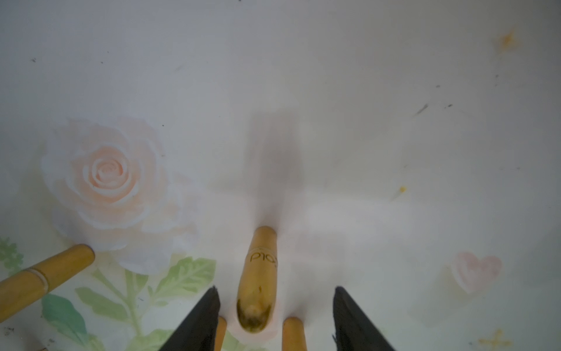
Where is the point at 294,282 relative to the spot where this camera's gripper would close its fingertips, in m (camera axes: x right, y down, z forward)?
(0.015, 0.023, 0.062)

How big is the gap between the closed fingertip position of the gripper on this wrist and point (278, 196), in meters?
0.065

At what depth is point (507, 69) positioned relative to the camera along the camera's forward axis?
0.126m

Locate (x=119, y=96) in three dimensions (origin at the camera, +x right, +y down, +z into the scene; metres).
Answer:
(-0.108, -0.056, 0.135)

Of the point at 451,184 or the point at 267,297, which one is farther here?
the point at 451,184

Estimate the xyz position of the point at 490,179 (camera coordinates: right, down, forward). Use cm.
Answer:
(15.2, -0.3, 13.8)

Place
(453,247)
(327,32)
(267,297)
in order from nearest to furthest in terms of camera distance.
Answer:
1. (267,297)
2. (327,32)
3. (453,247)

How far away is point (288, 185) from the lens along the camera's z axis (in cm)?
14.3

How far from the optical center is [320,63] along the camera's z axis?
0.128 m

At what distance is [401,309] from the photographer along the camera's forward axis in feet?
0.521

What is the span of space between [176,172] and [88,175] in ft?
0.219

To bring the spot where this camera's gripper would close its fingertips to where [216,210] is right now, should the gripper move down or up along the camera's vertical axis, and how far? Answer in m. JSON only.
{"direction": "up", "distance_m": 0.032}

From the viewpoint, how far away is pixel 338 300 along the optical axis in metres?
0.085

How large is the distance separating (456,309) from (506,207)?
0.083 meters

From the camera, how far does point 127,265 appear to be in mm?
159

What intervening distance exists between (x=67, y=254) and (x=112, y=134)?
0.089 m

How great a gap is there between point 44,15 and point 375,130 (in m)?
0.229

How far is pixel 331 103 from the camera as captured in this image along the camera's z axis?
0.132 metres

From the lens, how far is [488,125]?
0.132m

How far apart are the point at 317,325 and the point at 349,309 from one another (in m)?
0.108

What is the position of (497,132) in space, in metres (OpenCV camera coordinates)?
(0.150, -0.032, 0.133)

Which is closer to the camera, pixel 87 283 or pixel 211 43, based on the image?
pixel 211 43

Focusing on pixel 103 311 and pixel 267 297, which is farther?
pixel 103 311

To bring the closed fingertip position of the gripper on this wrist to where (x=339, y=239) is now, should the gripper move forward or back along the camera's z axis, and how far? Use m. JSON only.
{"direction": "forward", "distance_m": 0.054}

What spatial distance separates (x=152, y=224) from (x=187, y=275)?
0.155 feet

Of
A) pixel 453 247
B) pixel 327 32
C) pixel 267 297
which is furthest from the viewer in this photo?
pixel 453 247

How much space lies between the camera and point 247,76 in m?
0.131
